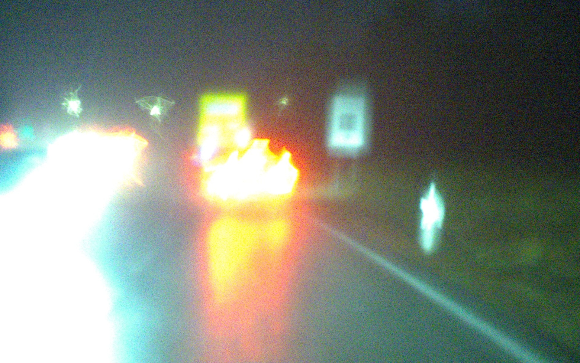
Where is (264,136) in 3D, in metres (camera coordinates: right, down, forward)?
(-1.64, -2.86, 71.99)

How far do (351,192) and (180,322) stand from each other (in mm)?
26647

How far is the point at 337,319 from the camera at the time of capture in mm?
9849

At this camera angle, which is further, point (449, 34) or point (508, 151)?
point (449, 34)

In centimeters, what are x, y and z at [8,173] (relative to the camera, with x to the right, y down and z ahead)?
(-537, -8, 1992)

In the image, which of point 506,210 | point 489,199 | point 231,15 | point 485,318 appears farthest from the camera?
point 231,15

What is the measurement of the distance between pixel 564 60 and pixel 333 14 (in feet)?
43.9

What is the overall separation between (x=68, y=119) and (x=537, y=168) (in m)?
46.7

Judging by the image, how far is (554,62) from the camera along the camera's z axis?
2580cm

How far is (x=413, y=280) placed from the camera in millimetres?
13089

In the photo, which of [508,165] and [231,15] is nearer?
[508,165]

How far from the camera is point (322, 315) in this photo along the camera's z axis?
389 inches

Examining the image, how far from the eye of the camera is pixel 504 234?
2018 cm

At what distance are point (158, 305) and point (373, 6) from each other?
85.0 feet

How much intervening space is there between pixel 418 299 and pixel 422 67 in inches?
984

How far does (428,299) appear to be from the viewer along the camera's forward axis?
11632 millimetres

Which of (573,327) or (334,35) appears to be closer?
(573,327)

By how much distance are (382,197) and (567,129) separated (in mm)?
11944

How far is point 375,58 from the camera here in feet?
117

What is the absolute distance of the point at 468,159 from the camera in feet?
108

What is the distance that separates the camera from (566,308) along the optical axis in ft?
33.5

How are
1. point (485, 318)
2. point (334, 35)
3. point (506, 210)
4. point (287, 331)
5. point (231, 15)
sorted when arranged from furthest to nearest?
point (231, 15)
point (334, 35)
point (506, 210)
point (485, 318)
point (287, 331)

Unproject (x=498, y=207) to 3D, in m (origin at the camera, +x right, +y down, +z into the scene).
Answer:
(5.18, 0.71, 25.51)
